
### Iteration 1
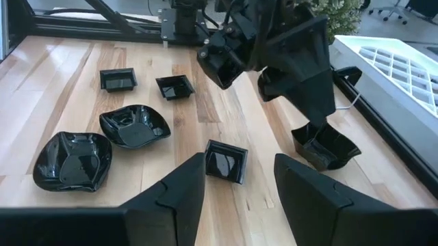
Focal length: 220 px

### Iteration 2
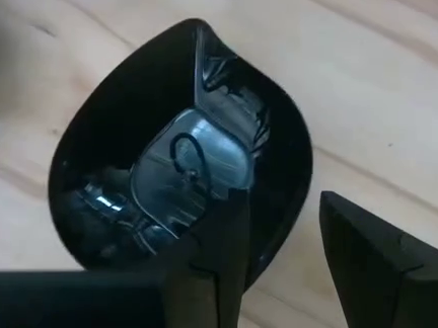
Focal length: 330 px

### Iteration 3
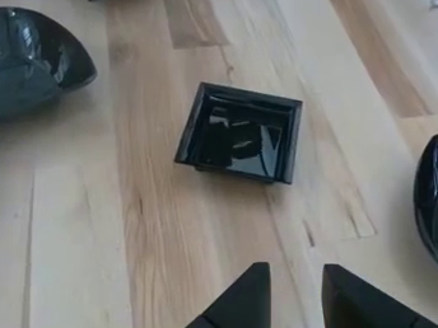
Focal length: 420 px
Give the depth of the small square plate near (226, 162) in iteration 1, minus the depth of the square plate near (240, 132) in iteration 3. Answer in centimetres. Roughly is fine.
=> 9 centimetres
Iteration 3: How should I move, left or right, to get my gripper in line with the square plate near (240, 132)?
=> left
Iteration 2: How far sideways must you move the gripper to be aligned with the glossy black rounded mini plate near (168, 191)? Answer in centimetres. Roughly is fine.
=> left by 4 centimetres
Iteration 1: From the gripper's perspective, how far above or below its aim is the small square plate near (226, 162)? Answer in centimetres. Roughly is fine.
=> down by 11 centimetres
